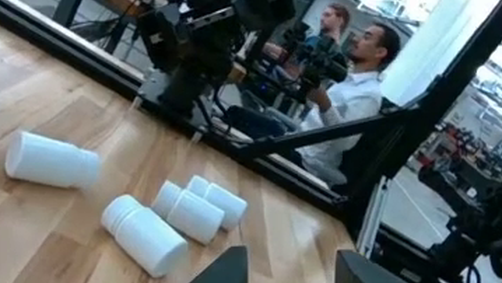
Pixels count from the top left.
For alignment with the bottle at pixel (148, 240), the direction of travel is left.
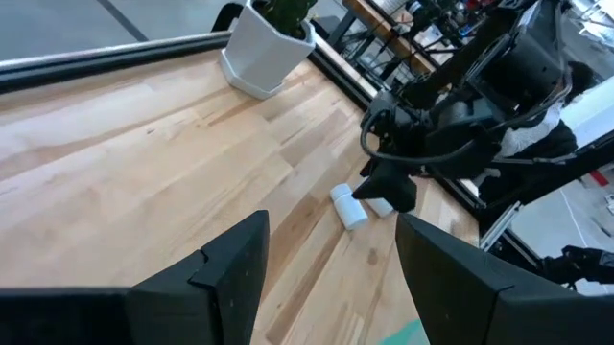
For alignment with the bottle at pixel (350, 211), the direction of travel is right.
